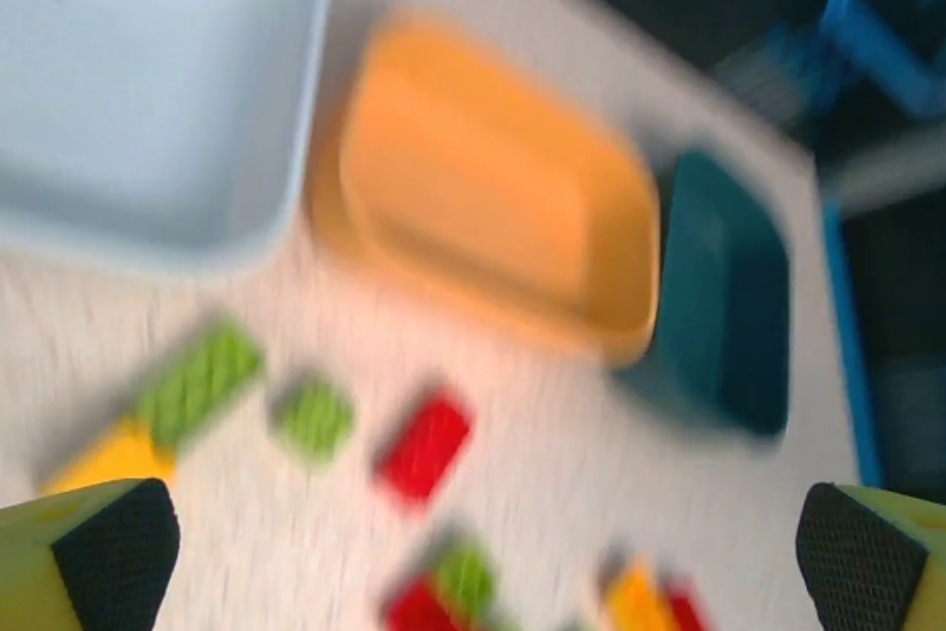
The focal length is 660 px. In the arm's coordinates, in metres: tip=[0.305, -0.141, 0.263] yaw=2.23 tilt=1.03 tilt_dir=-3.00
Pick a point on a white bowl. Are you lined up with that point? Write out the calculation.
White bowl: at (133, 17)
Going straight down, the gripper lands at: (118, 519)
Gap right in the image ~ -0.040 m, ignoring height (the point only appears right of the landing spot because of the viewpoint)
Gap up in the image ~ 0.252 m
Image right, in the arm's axes = (cos(yaw), sin(yaw)) = (cos(2.23), sin(2.23)) = (-0.612, 0.790)
Image up, in the arm's axes = (-sin(yaw), cos(yaw)) = (-0.790, -0.612)
Move = gap right * image right + gap up * image up = -0.040 * (-0.612, 0.790) + 0.252 * (-0.790, -0.612) = (-0.175, -0.186) m
New position = tip + move = (0.305, -0.141) + (-0.175, -0.186) = (0.130, -0.327) m
Length of the move = sqrt((-0.175)**2 + (-0.186)**2) = 0.255 m
Lined up (within 0.02 m)? 0.255 >= 0.02, so no
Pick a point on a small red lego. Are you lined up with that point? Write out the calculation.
Small red lego: at (423, 452)
Going straight down, the gripper lands at: (118, 519)
Gap right in the image ~ 0.144 m
Gap up in the image ~ 0.038 m
Image right, in the arm's axes = (cos(yaw), sin(yaw)) = (cos(2.23), sin(2.23)) = (-0.612, 0.790)
Image up, in the arm's axes = (-sin(yaw), cos(yaw)) = (-0.790, -0.612)
Move = gap right * image right + gap up * image up = 0.144 * (-0.612, 0.790) + 0.038 * (-0.790, -0.612) = (-0.118, 0.091) m
New position = tip + move = (0.305, -0.141) + (-0.118, 0.091) = (0.187, -0.050) m
Length of the move = sqrt((-0.118)**2 + 0.091**2) = 0.149 m
Lined up (within 0.02 m)? 0.149 >= 0.02, so no
